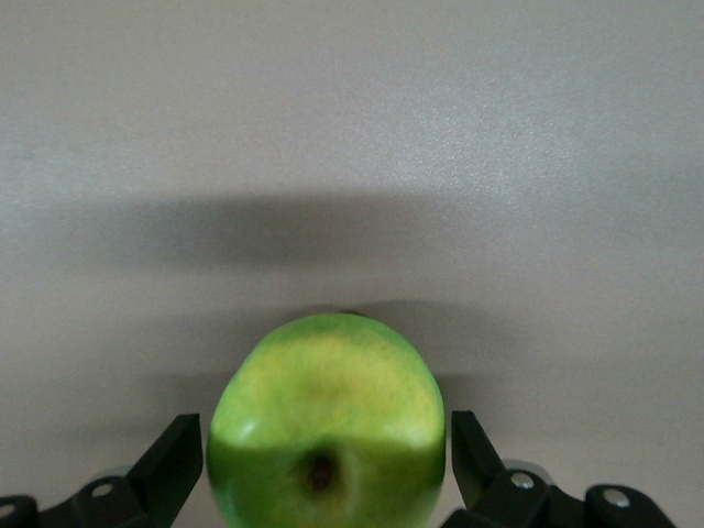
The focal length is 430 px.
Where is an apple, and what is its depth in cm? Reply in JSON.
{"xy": [326, 439], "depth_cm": 11.8}
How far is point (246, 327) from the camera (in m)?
0.180
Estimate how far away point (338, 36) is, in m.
0.157
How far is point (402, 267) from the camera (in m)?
0.172
